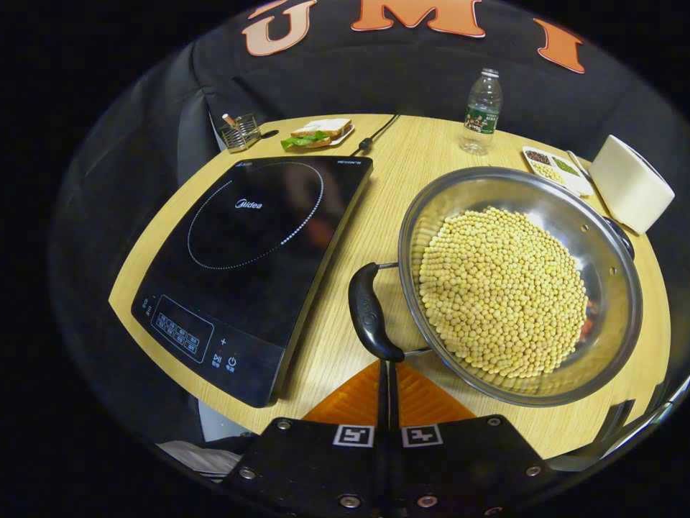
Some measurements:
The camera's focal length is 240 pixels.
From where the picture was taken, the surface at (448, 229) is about 9.4 in away.
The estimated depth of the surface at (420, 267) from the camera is 8.5 in.
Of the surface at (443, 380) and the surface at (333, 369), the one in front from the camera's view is the surface at (443, 380).
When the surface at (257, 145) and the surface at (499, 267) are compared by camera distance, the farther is the surface at (257, 145).
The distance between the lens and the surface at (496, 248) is 8.5 in.
